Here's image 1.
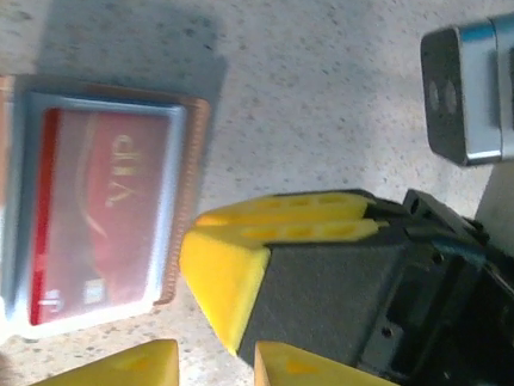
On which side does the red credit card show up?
left
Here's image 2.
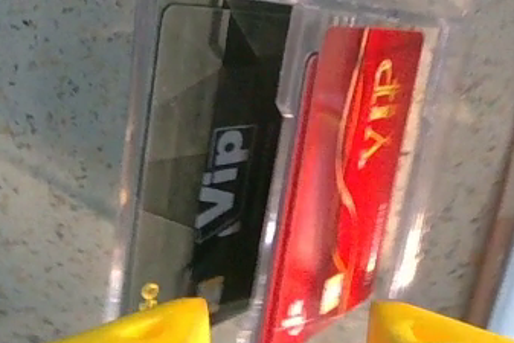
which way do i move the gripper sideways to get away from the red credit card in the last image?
left
